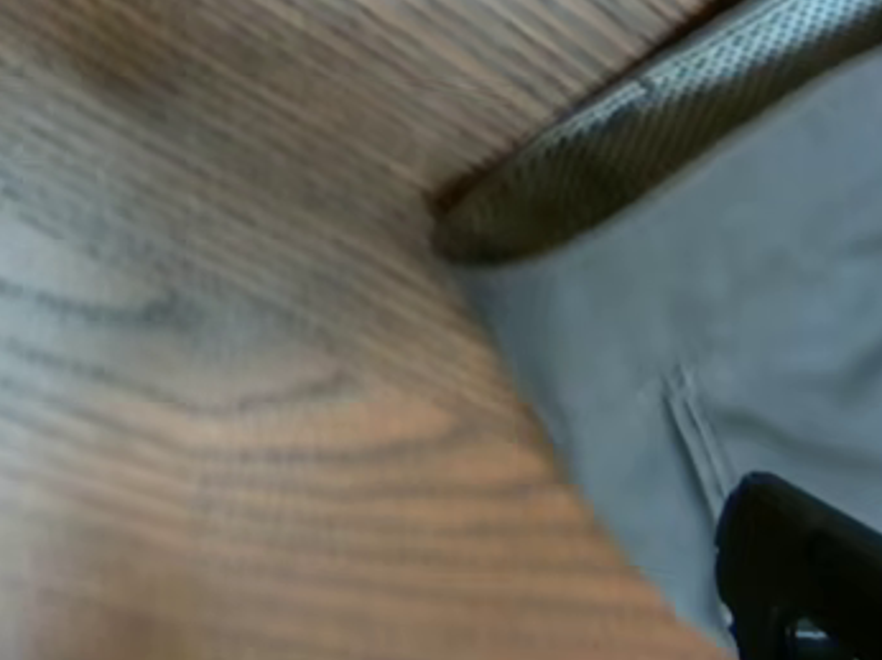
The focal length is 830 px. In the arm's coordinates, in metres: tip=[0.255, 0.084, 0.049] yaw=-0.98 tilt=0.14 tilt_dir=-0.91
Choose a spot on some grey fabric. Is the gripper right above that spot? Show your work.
Grey fabric: at (855, 319)
Where the gripper would land: (299, 248)
Offset right in the picture ≈ 0.120 m
Offset up in the picture ≈ -0.025 m
Picture right, in the arm's axes = (cos(yaw), sin(yaw)) = (cos(-0.98), sin(-0.98)) = (0.557, -0.830)
Picture up, in the arm's axes = (-sin(yaw), cos(yaw)) = (0.830, 0.557)
Move = offset right × picture right + offset up × picture up = 0.120 × (0.557, -0.830) + (-0.025) × (0.830, 0.557) = (0.046, -0.114) m
Target = tip + move = (0.255, 0.084) + (0.046, -0.114) = (0.301, -0.030) m
Distance to move = √(0.046² + (-0.114)²) = 0.123 m
Lined up (within 0.02 m)? 0.123 ≥ 0.02, so no
